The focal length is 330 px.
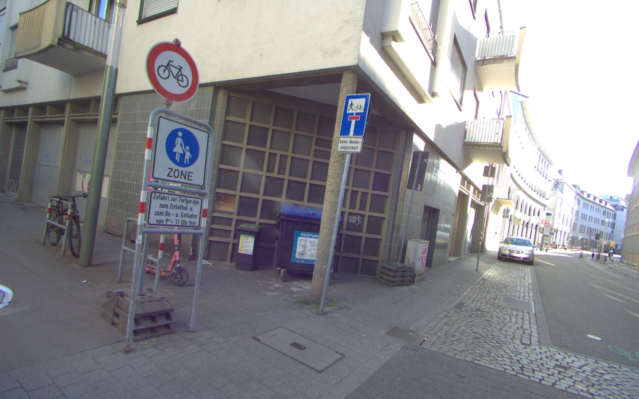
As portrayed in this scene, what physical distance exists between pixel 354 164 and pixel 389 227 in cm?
169

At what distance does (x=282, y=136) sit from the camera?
7.31 metres

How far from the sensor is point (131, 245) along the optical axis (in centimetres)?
772

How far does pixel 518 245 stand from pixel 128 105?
19970mm

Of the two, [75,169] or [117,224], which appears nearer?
[117,224]

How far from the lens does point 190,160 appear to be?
131 inches

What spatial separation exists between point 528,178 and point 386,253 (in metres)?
51.2

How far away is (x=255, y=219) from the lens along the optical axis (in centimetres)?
720

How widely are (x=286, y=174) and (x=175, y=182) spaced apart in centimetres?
423

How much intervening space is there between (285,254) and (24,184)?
12941 mm

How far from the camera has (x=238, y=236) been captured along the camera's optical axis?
7.23 m

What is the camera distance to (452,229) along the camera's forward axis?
516 inches

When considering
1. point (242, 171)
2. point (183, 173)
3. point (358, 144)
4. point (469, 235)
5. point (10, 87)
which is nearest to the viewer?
point (183, 173)

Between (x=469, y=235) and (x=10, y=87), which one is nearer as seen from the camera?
(x=10, y=87)

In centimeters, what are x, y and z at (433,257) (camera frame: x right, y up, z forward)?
(377, -160, 1106)

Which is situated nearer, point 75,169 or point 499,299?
point 499,299

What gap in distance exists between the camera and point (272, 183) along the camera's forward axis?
24.1 ft

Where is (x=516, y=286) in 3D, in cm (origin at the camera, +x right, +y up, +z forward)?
(599, -229, 1008)

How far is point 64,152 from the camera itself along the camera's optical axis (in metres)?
10.9

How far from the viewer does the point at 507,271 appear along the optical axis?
13.7 m

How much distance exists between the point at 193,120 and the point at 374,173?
4.20 m

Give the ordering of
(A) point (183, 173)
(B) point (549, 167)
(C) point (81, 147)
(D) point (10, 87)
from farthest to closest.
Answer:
(B) point (549, 167) > (D) point (10, 87) > (C) point (81, 147) > (A) point (183, 173)

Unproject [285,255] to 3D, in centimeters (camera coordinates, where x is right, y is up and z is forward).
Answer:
(-67, -86, 622)
